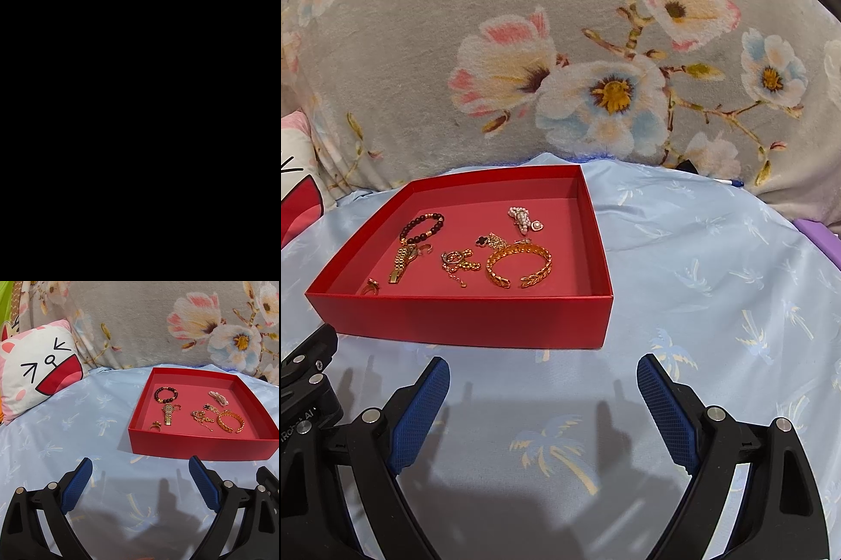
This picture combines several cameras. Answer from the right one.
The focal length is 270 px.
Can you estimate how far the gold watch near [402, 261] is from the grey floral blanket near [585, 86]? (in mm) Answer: approximately 364 millimeters
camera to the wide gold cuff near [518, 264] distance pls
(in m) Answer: approximately 0.25 meters
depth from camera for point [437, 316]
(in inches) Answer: approximately 6 inches
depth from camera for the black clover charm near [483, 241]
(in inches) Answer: approximately 11 inches
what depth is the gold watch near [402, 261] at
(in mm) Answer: approximately 238 millimeters
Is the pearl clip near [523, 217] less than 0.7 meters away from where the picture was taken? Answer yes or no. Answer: yes
